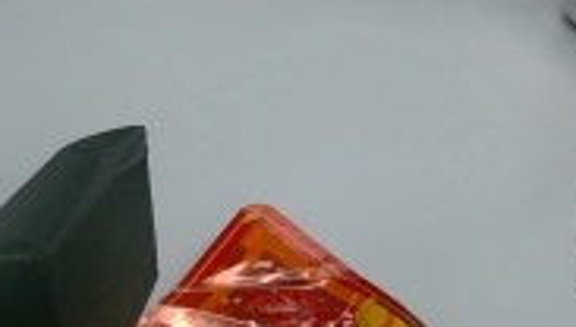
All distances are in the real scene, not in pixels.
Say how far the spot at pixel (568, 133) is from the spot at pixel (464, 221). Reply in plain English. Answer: Best guess: 8.4cm.
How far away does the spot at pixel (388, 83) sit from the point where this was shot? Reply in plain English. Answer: It's 33.9cm away.
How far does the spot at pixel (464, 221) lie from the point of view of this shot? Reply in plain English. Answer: 28.0cm, roughly.
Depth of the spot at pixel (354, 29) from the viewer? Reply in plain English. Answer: Roughly 36.8cm from the viewpoint.
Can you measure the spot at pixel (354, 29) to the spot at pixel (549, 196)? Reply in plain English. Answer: 13.8cm or so.
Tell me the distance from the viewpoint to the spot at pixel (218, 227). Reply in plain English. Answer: 26.9cm, roughly.
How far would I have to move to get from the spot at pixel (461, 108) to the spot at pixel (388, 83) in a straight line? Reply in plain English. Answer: Straight line: 3.8cm.
